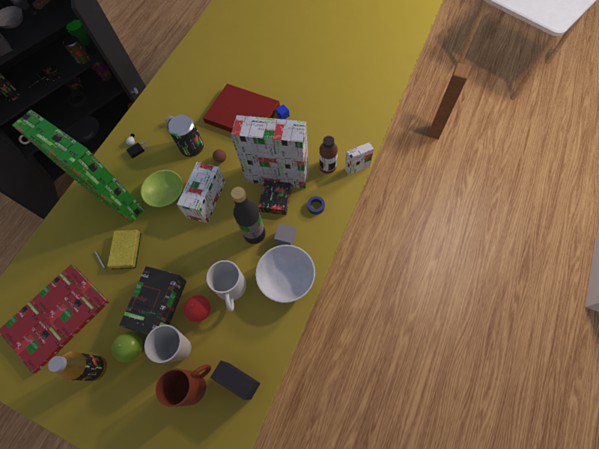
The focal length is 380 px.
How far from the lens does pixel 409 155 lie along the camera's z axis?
208.0 centimetres

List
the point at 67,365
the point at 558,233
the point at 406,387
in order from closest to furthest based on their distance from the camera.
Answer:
the point at 67,365 < the point at 406,387 < the point at 558,233

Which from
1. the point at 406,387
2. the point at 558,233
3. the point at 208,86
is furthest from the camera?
the point at 558,233

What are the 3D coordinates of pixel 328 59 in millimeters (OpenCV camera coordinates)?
(98, -560, 1281)

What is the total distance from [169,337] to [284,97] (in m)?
0.796

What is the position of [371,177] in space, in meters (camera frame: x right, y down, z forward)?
(0.389, -0.252, 2.034)

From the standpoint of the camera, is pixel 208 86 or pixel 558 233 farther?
pixel 558 233

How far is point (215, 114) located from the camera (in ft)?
3.856

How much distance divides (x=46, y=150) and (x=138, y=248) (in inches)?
12.97

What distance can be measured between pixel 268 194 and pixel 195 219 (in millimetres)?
217

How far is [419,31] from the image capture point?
1.314 m

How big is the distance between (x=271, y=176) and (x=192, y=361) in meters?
0.514

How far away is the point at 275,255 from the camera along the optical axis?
97.0cm

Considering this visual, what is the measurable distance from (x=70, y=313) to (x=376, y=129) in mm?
980

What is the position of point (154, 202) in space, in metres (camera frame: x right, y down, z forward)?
(-0.412, -0.063, 1.073)

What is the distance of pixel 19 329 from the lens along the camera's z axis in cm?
93.6

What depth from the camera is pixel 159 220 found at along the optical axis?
106.1 centimetres

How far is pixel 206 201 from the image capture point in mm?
1005

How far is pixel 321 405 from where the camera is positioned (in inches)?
62.77

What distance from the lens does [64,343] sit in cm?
92.7

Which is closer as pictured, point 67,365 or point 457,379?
point 67,365

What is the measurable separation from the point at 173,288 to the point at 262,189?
35.2 centimetres
